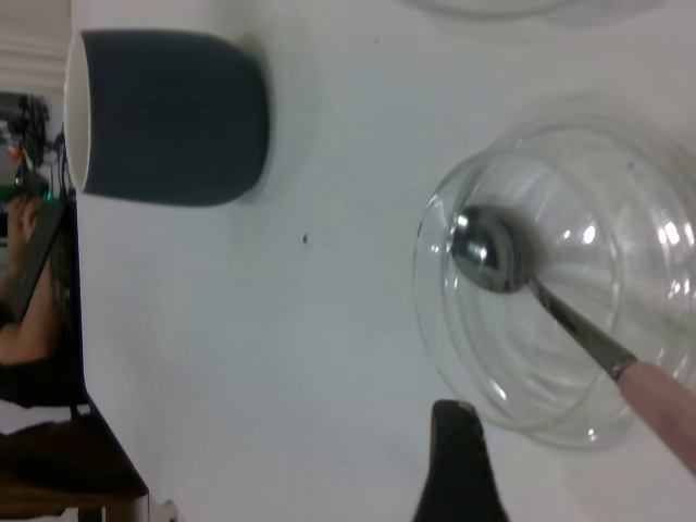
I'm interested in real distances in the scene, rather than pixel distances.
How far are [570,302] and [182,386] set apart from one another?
0.394m

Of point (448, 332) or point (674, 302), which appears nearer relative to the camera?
point (674, 302)

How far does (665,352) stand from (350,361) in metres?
0.153

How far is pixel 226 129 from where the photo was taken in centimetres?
33.9

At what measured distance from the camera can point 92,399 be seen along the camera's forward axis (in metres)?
0.881

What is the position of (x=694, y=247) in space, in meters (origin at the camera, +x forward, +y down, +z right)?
(0.157, -0.005, 0.083)

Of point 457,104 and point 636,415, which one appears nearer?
point 636,415

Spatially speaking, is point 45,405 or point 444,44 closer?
point 444,44

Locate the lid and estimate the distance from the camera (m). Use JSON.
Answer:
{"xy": [566, 282], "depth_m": 0.190}

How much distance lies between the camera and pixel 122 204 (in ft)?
2.213

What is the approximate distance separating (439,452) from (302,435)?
0.247m

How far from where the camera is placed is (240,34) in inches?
15.24

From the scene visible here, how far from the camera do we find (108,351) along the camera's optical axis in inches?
30.49

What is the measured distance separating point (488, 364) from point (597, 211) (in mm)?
64

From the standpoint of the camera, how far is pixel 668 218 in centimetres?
16.3

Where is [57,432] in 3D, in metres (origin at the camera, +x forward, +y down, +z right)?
(2.040, 0.506, -0.870)

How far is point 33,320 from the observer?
5.850 ft

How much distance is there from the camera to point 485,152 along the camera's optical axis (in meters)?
0.216
